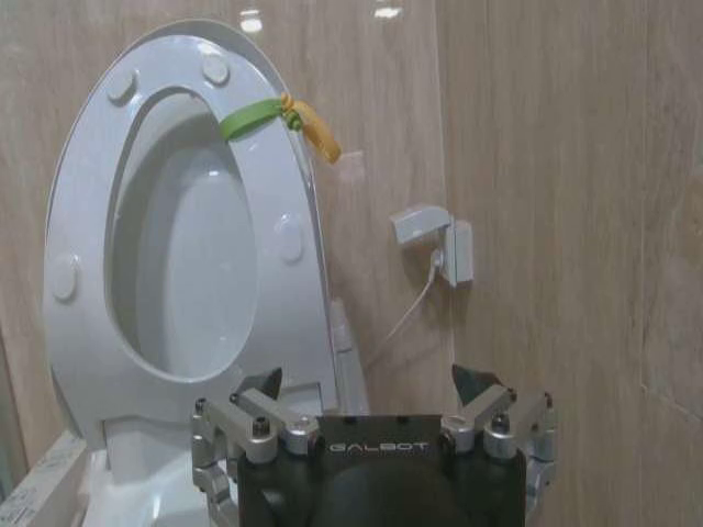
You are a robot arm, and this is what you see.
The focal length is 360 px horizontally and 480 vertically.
depth of pixel (274, 283)
Use centimetres.

46.1 cm.

Which is the closer of the two, pixel (425, 347) or the lid near (210, 265)?

The lid near (210, 265).

What is the depth value of pixel (494, 230)? Use centimetres.

69.9 cm.

How far into the scene is pixel (153, 423), counting from the camera? Use centimetres.

50.1 cm.

How far back from the lens is pixel (380, 336)? Use centimetres.

84.3 cm.

